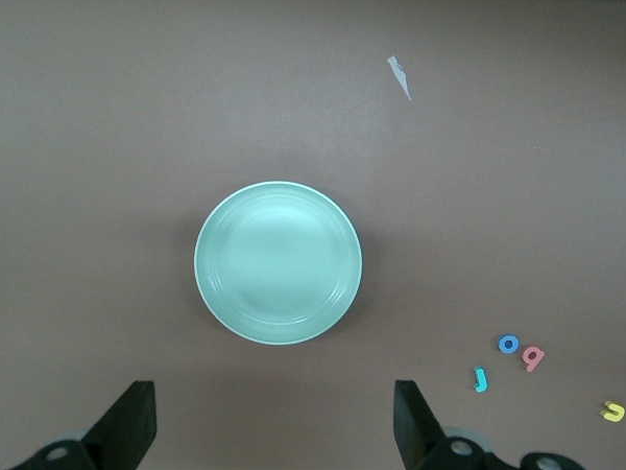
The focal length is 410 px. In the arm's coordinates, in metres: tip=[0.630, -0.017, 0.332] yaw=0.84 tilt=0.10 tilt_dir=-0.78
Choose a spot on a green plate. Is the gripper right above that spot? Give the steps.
Green plate: pixel (279, 252)
Where the gripper would land: (294, 235)
Error right in the image ≈ -0.020 m
Error up in the image ≈ -0.020 m
Image right, in the arm's axes = (cos(yaw), sin(yaw)) = (cos(0.84), sin(0.84)) = (0.667, 0.745)
Image up, in the arm's axes = (-sin(yaw), cos(yaw)) = (-0.745, 0.667)
Move = error right · image right + error up · image up = -0.020 · (0.667, 0.745) + (-0.020) · (-0.745, 0.667) = (0.002, -0.028) m
Goal = tip + move = (0.630, -0.017) + (0.002, -0.028) = (0.632, -0.045) m
Distance to move = √(0.002² + (-0.028)²) = 0.028 m
Lined up (within 0.02 m)? 0.028 ≥ 0.02, so no
